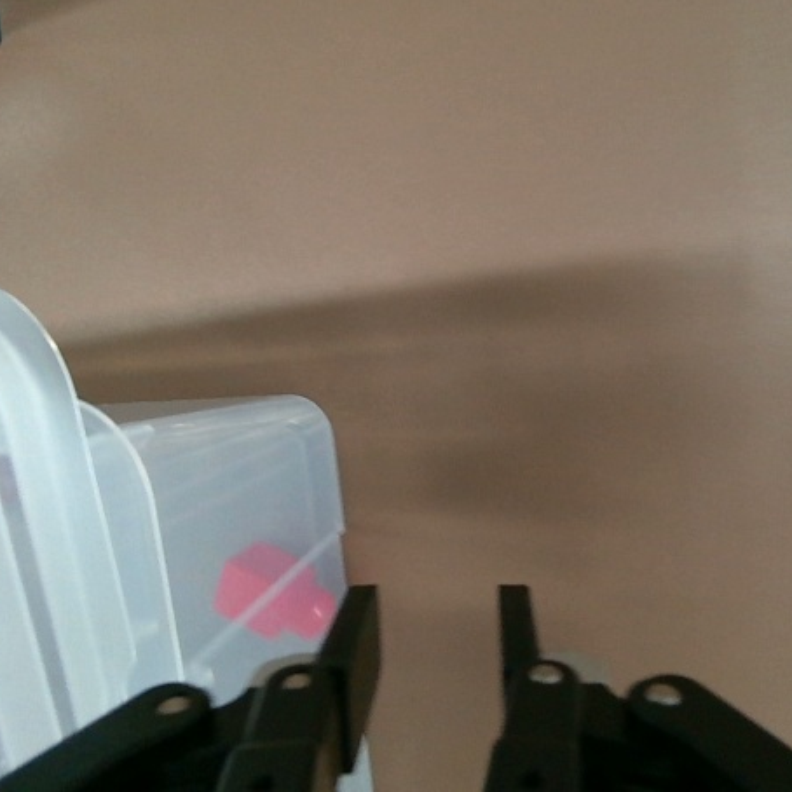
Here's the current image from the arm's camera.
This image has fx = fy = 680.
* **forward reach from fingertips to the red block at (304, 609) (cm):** 15.7
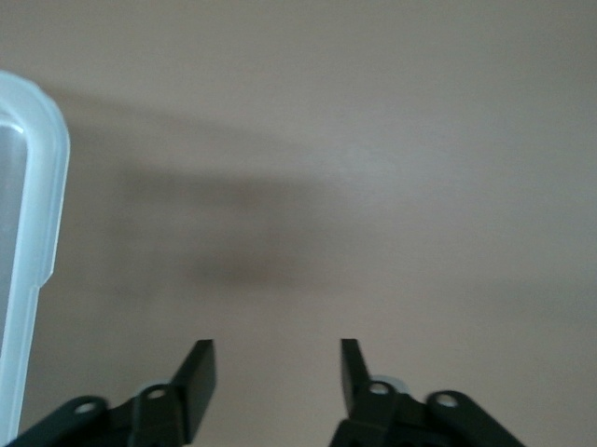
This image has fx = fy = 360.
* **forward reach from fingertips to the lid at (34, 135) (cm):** 2.8
